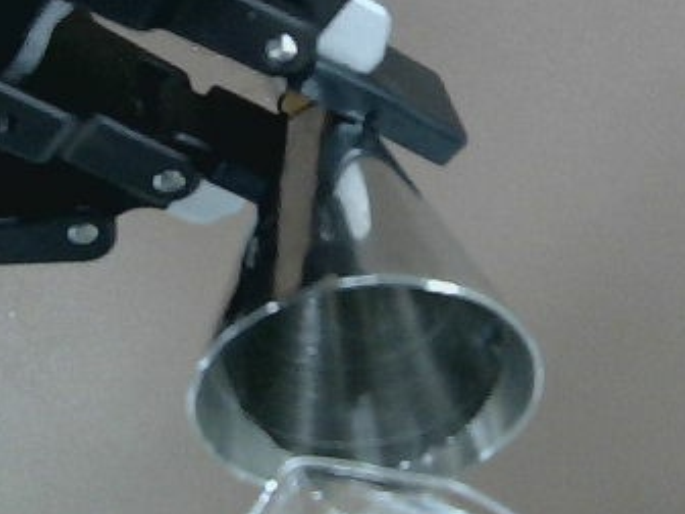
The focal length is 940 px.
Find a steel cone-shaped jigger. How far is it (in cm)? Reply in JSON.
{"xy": [363, 347], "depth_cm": 13.4}
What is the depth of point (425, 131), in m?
0.155
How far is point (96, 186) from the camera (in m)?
0.157
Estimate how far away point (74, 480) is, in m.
0.398
